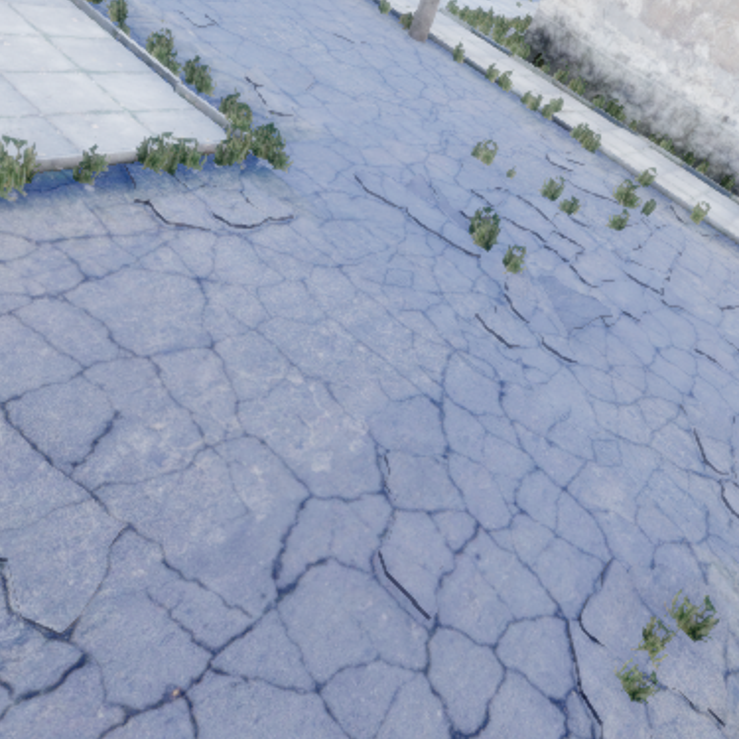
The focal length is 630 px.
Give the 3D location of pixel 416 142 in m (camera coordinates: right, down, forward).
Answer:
(0.86, -3.95, 10.58)

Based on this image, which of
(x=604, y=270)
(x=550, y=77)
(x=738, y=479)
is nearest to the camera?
(x=738, y=479)

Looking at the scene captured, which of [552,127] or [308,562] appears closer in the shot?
[308,562]

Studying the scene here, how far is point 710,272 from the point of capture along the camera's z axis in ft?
35.3

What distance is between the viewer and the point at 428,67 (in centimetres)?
1390

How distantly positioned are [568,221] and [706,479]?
5.22 metres

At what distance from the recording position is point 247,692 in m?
4.06

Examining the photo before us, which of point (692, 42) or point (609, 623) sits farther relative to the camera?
point (692, 42)

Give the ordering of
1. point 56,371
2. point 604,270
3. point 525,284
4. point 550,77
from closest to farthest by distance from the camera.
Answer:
point 56,371, point 525,284, point 604,270, point 550,77

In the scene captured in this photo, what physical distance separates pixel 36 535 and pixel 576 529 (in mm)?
4087

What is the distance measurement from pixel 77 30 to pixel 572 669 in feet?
33.5

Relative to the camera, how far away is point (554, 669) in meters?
4.67

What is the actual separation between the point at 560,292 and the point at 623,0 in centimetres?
1215

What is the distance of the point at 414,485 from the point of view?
5416 mm

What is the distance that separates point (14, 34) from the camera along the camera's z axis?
867 centimetres

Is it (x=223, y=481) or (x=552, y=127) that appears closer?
(x=223, y=481)

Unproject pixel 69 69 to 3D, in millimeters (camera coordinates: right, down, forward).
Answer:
(-3811, -3930, 8489)

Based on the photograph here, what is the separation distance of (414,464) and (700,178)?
14.0 meters

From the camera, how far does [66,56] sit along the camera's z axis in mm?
8712

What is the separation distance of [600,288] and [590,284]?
160 mm

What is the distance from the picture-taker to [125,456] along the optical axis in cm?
490

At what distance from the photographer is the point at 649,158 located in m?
14.9

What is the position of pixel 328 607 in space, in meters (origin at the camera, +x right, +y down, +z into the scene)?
(-0.23, 1.57, 4.53)
